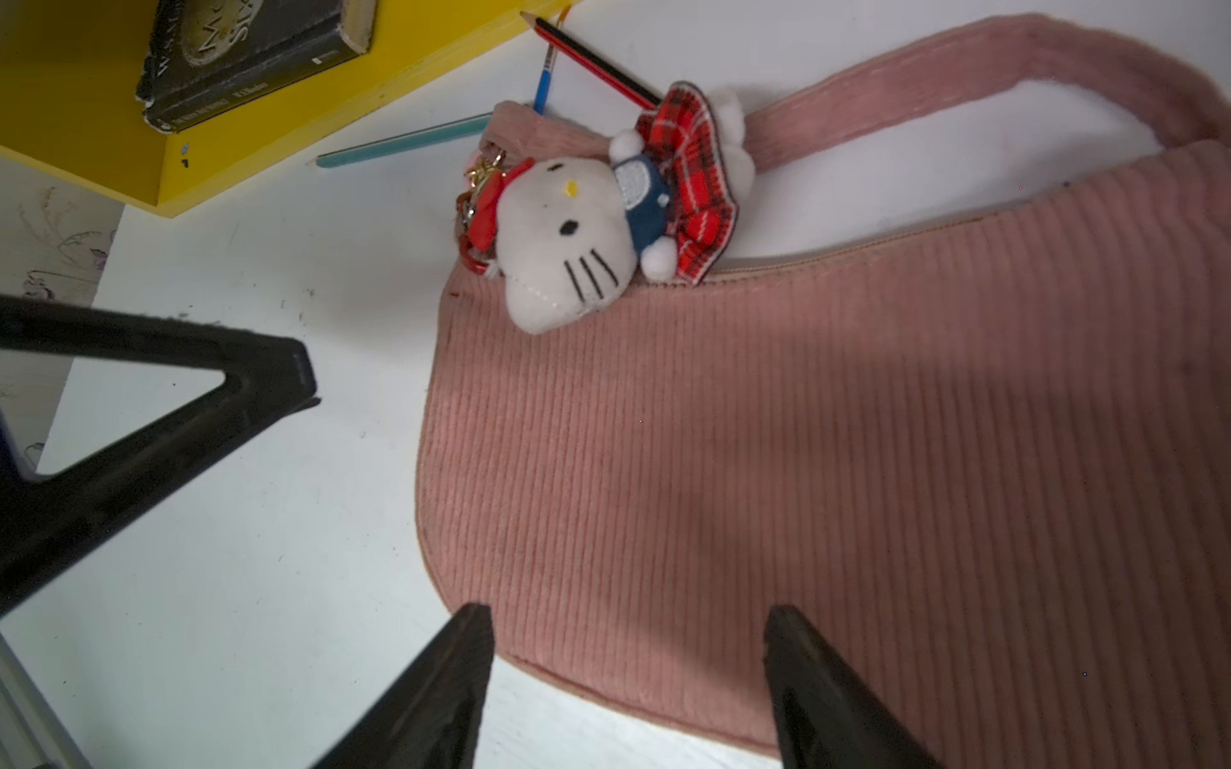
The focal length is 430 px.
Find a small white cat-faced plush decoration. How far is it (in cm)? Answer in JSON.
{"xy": [587, 220], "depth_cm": 13.3}
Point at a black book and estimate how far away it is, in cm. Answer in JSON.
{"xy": [228, 49], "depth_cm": 28.4}
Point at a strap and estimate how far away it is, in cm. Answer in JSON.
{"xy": [976, 59], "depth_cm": 13.4}
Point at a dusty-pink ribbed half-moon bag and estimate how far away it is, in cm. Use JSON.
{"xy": [912, 434], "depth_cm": 12.0}
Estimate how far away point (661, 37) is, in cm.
19.1
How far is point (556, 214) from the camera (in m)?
0.133
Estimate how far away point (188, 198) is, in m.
0.321
